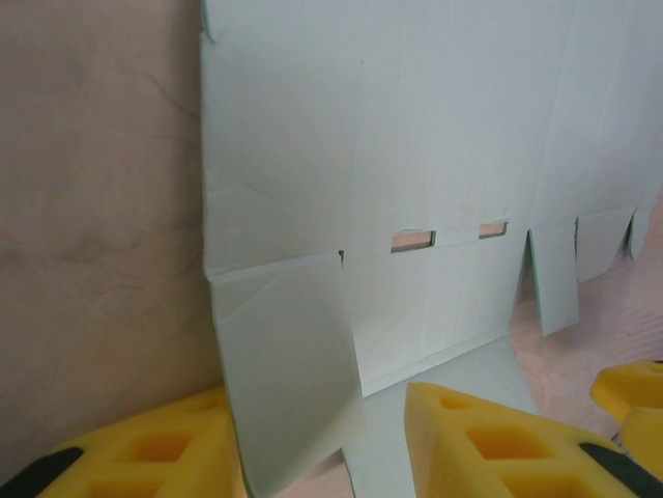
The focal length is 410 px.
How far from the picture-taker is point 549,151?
0.160 m

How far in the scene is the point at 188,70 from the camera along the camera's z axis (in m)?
0.068

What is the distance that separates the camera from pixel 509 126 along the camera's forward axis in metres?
0.136

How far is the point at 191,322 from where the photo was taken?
8.0cm

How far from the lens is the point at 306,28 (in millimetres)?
80

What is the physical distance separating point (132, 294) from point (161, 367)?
0.017 m

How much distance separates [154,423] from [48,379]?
19mm

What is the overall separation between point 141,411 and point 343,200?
0.062 metres

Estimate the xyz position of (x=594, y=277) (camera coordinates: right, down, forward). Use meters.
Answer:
(0.156, 0.016, 0.235)

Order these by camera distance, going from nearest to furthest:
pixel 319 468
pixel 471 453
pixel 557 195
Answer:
pixel 471 453, pixel 319 468, pixel 557 195

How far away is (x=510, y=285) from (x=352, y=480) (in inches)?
3.91

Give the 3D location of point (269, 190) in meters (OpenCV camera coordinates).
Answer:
(-0.011, -0.012, 0.084)

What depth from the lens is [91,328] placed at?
2.69 inches

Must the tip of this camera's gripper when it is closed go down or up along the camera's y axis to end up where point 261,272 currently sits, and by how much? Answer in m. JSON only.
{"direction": "up", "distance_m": 0.031}

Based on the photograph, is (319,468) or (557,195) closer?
(319,468)

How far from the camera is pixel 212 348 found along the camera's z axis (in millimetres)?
85

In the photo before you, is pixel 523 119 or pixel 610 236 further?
pixel 610 236

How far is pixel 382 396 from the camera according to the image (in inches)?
5.00

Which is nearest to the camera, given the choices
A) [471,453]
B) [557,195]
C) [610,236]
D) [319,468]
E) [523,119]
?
[471,453]

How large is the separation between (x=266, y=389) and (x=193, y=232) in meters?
0.035

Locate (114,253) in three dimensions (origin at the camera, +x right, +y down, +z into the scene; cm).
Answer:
(-3.5, 0.1, 6.8)

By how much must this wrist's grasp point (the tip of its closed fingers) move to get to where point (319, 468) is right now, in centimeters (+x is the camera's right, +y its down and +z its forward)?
(-0.3, 2.8, 2.4)

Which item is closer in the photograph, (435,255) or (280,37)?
(280,37)

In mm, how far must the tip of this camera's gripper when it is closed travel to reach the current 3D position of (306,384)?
8

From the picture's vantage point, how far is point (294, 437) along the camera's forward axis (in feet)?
0.289

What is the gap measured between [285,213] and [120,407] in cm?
4.9

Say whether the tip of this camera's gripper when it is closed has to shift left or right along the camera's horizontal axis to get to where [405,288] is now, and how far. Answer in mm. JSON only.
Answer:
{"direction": "right", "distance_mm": 23}
